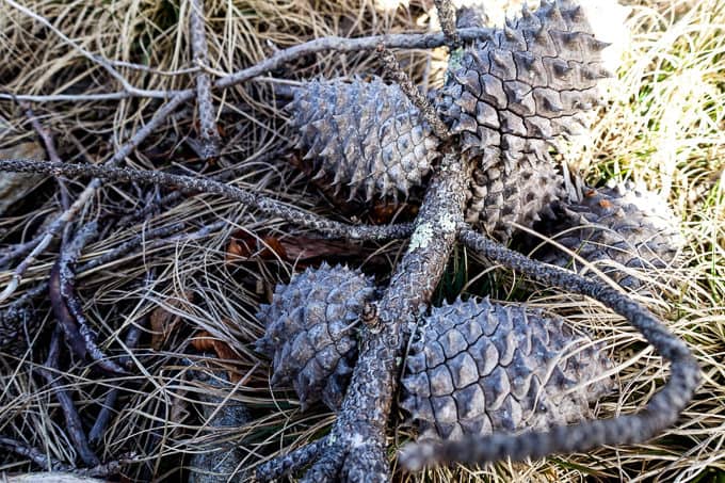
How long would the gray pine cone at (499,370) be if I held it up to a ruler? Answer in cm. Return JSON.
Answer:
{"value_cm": 7.7}
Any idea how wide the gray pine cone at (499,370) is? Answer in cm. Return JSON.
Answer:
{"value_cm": 4.8}
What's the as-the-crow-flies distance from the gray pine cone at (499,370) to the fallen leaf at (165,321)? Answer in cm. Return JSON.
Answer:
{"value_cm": 17.5}
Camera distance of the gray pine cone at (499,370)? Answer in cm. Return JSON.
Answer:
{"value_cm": 33.8}
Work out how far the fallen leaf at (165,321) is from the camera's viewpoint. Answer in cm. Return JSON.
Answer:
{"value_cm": 43.3}
